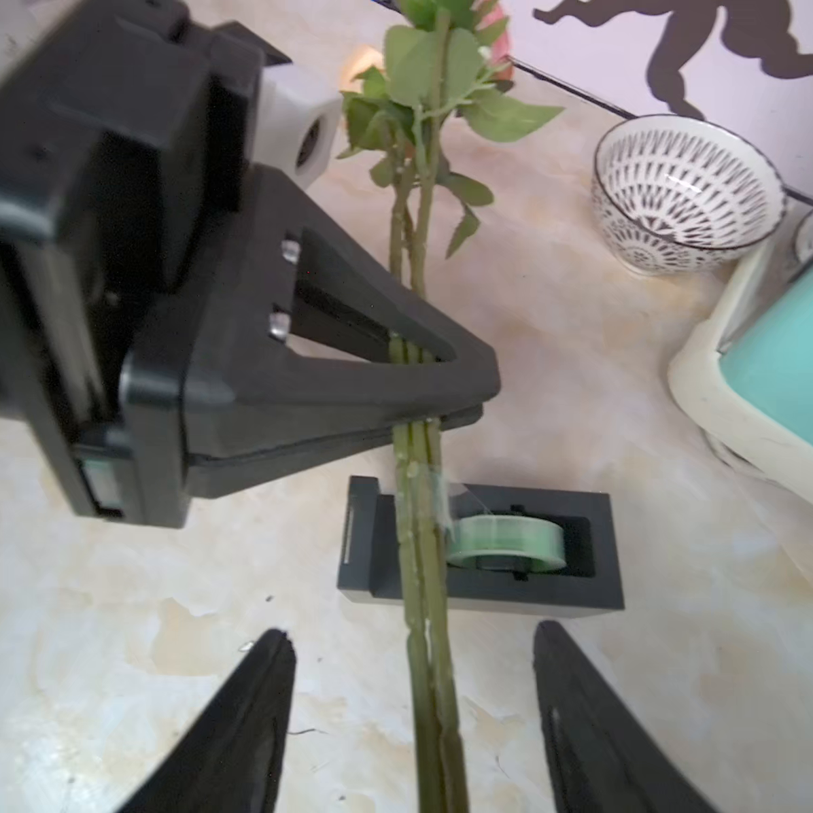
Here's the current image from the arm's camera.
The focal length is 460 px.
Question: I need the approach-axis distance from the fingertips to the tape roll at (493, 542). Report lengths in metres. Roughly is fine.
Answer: 0.07 metres

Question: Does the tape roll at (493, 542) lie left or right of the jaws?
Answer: right

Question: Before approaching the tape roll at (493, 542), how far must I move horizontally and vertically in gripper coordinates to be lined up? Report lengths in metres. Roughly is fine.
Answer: right 0.03 metres, down 0.04 metres

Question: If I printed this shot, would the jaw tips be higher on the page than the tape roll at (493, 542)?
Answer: no

